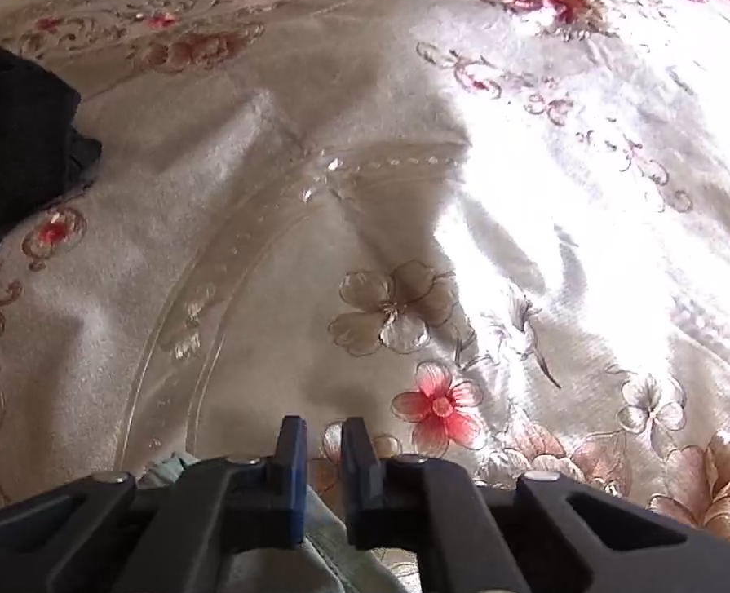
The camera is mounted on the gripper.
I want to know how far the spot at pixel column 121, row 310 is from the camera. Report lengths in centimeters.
27.0 cm.
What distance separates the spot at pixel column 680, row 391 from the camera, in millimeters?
286 mm.
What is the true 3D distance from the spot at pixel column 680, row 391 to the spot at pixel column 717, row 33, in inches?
20.2 in.
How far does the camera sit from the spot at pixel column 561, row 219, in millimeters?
336 mm.
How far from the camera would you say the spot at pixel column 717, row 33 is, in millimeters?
569 mm.
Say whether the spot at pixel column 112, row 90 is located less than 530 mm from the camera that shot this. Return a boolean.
True
